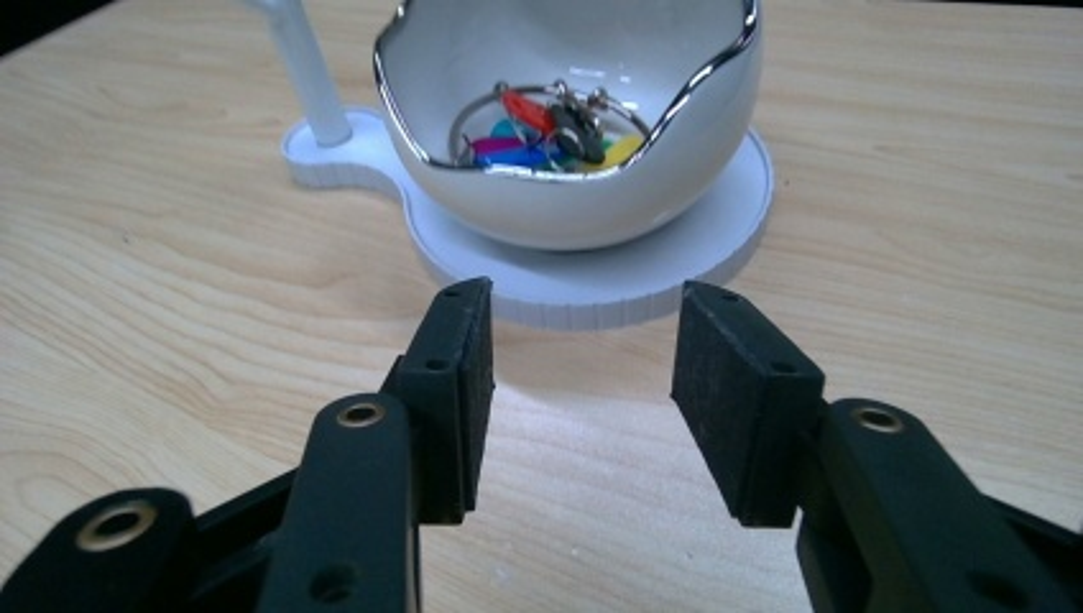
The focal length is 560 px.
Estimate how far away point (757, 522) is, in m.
0.081
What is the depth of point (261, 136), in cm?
34.2
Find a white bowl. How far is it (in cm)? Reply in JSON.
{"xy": [667, 52], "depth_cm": 22.8}
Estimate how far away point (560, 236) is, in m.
0.190
